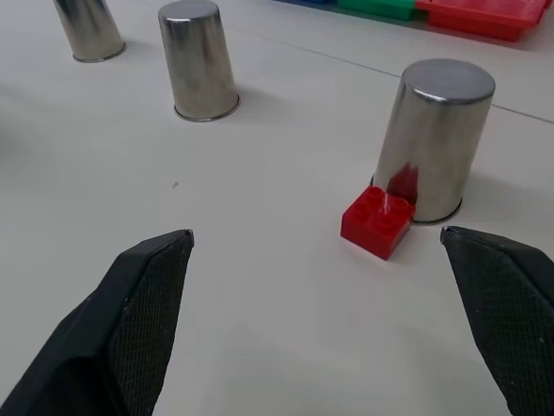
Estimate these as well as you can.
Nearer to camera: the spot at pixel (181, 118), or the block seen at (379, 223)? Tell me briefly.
It's the block seen at (379, 223).
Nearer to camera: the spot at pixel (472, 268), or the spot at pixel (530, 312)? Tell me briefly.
It's the spot at pixel (530, 312).
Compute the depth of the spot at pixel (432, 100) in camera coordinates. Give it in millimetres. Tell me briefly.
The camera is 182 mm from the spot at pixel (432, 100).
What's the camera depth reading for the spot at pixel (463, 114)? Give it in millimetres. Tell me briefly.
Its depth is about 182 mm.
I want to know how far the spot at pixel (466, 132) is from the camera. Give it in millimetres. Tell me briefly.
About 190 mm.
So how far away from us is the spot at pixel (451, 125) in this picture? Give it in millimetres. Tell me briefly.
Roughly 186 mm.
